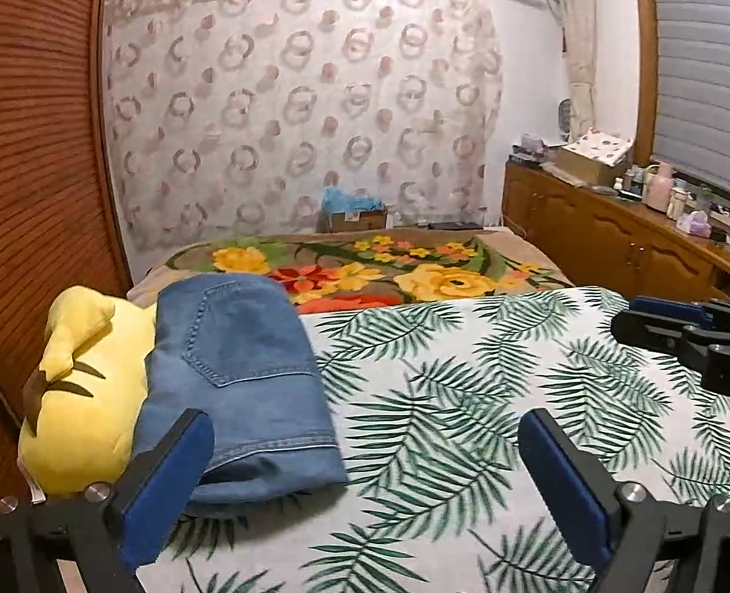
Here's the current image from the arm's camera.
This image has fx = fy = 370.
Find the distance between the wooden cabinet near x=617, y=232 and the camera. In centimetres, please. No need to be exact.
134 cm
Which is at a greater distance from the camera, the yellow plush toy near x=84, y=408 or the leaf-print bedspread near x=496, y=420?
the yellow plush toy
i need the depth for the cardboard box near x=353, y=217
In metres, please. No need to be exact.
1.82 m
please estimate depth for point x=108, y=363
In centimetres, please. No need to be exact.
46 cm
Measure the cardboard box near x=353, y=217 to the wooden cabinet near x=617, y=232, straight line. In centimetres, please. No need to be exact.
125 cm
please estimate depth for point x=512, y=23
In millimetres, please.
1617 mm
